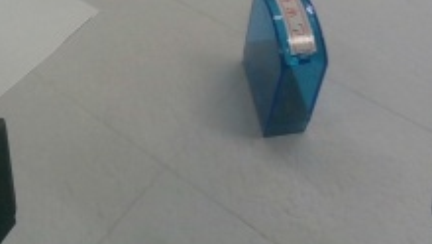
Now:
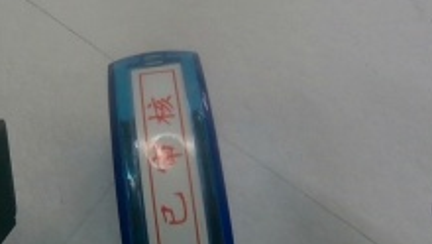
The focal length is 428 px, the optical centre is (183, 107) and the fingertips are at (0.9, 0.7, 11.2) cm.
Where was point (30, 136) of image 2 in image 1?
[182, 64]
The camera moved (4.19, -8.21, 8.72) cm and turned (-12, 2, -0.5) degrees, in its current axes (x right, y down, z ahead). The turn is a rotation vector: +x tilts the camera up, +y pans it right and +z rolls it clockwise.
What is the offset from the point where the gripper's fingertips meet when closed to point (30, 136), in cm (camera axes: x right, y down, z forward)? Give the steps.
Match in image 1: (182, 64)
Lens distortion: small
Without the rotation = (182, 64) rotated by (12, -2, 0.5) degrees = (167, -30)
Disparity in y = -30 - 136 = -166 px
Pixels from centre = -30 - 107 = -137 px
Depth = (focal length * move down - pixels from centre * move ahead) / disparity = (428 * (-8.21) - (-137) * 8.72) / (-166) = (-3513.88 - (-1194.64)) / (-166) = -2319.24 / (-166) = 14.0 cm
Right of the camera = (x - centre x) * depth / focal length = (30 - 183) * 14.0 / 428 = -5.0 cm
Down from the camera = (y - centre y) * depth / focal length = (136 - 107) * 14.0 / 428 = 0.9 cm
From the fingertips = (right, down, depth) - fingertips = (-5.0, 0.9, 14.0) - (0.9, 0.7, 11.2) = (-5.9, 0.2, 2.8) cm
Would closing now pinch that exact spot? no
